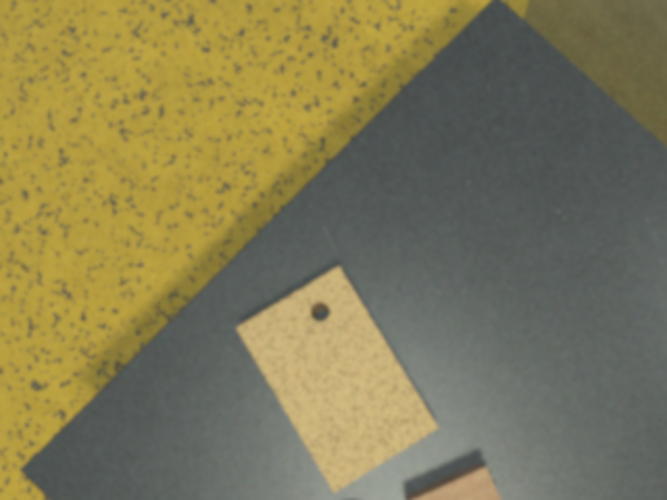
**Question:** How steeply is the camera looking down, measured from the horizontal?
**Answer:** 79°

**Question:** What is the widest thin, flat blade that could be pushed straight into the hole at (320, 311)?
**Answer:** 1.9 cm

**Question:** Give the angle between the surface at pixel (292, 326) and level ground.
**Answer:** 0°

